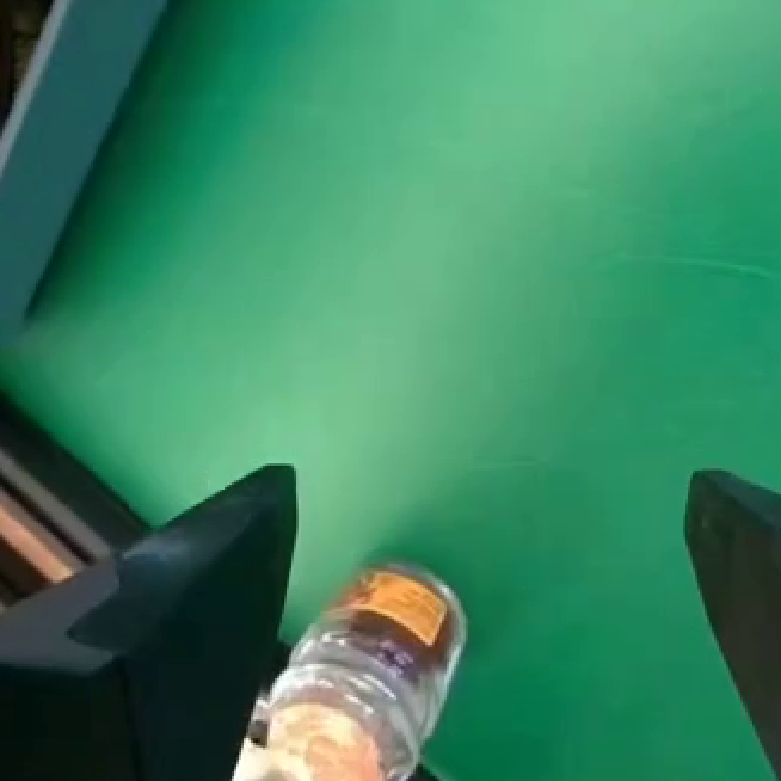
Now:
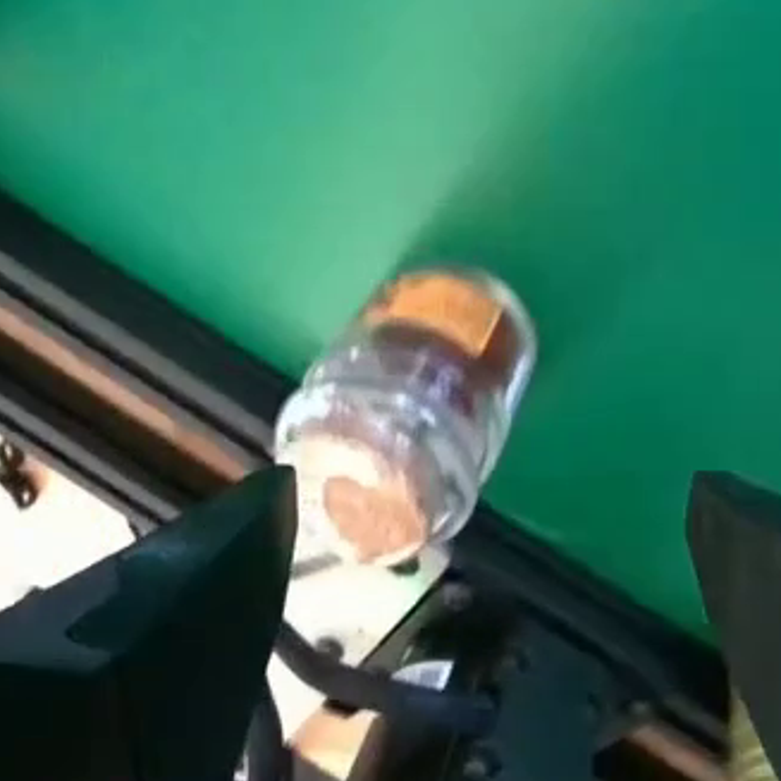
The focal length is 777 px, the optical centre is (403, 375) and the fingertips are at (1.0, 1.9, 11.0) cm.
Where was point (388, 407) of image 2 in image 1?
[359, 683]
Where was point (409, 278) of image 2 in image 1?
[379, 577]
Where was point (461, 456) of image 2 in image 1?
[410, 724]
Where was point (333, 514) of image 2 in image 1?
[310, 765]
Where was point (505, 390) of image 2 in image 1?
[443, 670]
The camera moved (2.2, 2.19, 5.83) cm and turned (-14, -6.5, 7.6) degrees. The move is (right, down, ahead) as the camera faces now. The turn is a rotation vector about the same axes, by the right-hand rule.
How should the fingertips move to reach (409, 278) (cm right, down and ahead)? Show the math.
Match in image 1: (379, 577)
Lens distortion: small
Corrected for the turn = (379, 577) rotated by (14, 6.5, -7.6) degrees = (481, 379)
Shift in y = 379 − 278 = 101 px
Pixels from centre = 379 − 375 = 4 px
Depth = (focal length × move down − pixels from centre × move ahead) / shift = (777 × 2.19 − 4 × 5.83) / 101 = (1701.63 − 23.32) / 101 = 1678.31 / 101 = 16.6 cm
Right of the camera = (x − centre x) × depth / focal length = (409 − 403) × 16.6 / 777 = 0.1 cm
Down from the camera = (y − centre y) × depth / focal length = (278 − 375) × 16.6 / 777 = -2.1 cm
From the fingertips = (right, down, depth) − fingertips = (0.1, -2.1, 16.6) − (1.0, 1.9, 11.0) = (-0.9, -4.0, 5.6) cm
Is that point where the fingertips would close? no
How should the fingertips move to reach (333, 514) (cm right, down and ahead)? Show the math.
Match in image 1: (310, 765)
Lens distortion: small
Corrected for the turn = (310, 765) rotated by (14, 6.5, -7.6) degrees = (439, 551)
Shift in x = 439 − 333 = 106 px
Pixels from centre = 439 − 403 = 36 px
Depth = (focal length × move right − pixels from centre × move ahead) / shift = (777 × 2.2 − 36 × 5.83) / 106 = (1709.4 − 209.88) / 106 = 1499.52 / 106 = 14.1 cm
Right of the camera = (x − centre x) × depth / focal length = (333 − 403) × 14.1 / 777 = -1.3 cm
Down from the camera = (y − centre y) × depth / focal length = (514 − 375) × 14.1 / 777 = 2.5 cm
From the fingertips = (right, down, depth) − fingertips = (-1.3, 2.5, 14.1) − (1.0, 1.9, 11.0) = (-2.3, 0.6, 3.1) cm
Is that point where the fingertips would close? no
